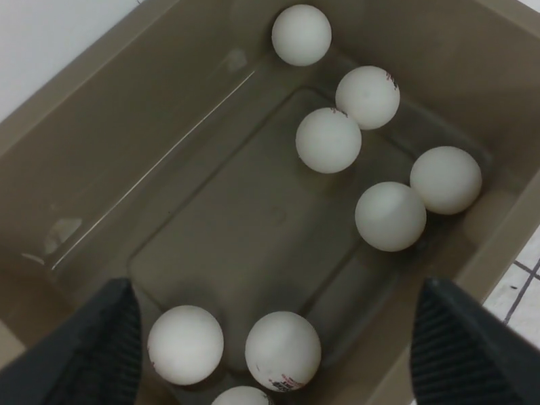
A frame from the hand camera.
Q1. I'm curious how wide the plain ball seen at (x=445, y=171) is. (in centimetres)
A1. 3.9 cm or so.

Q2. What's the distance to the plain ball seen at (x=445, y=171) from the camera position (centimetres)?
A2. About 36.5 cm from the camera.

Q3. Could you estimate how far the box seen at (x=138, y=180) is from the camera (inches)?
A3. It's roughly 15.7 in from the lens.

